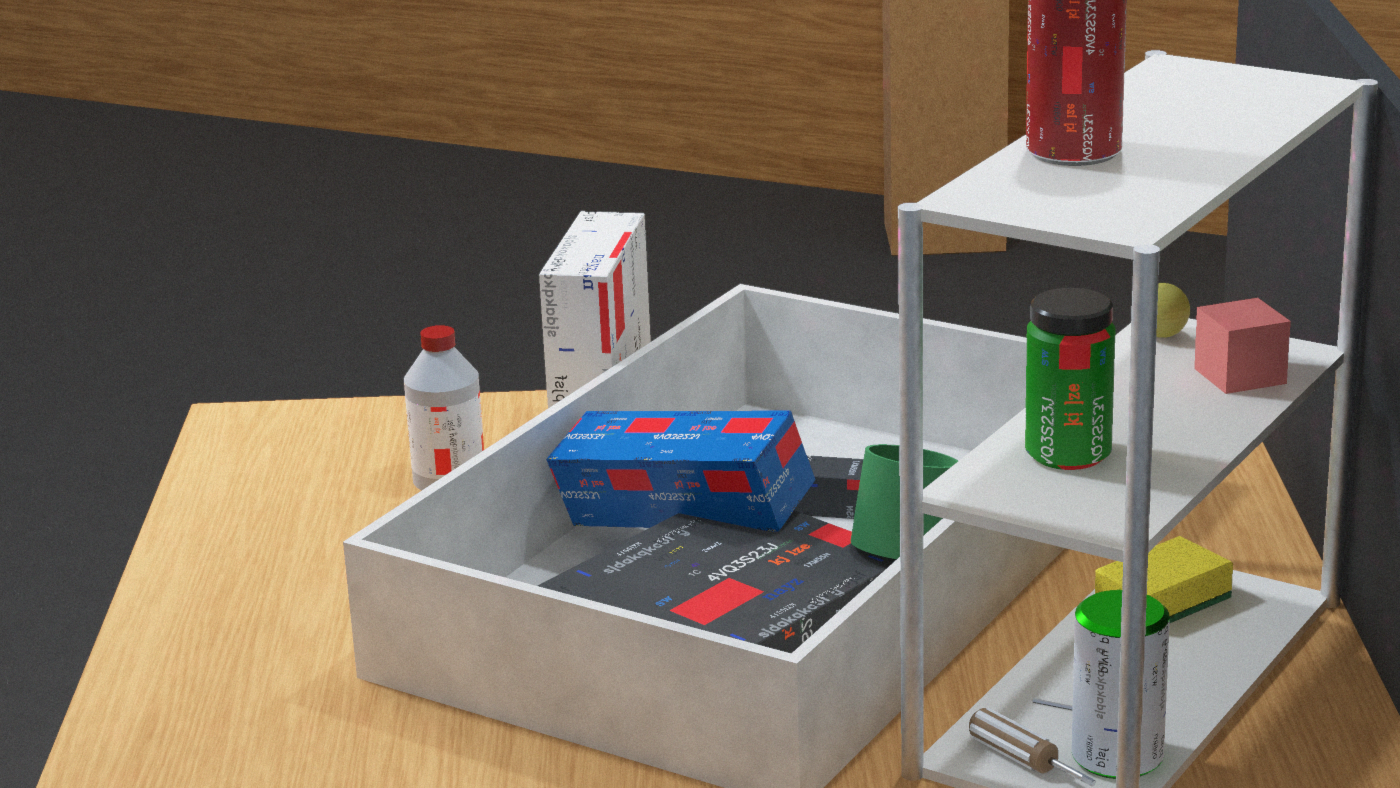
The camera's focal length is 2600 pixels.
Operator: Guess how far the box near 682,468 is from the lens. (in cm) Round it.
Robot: 211 cm
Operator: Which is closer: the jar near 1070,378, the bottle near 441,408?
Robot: The jar
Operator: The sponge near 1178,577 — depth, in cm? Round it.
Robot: 206 cm
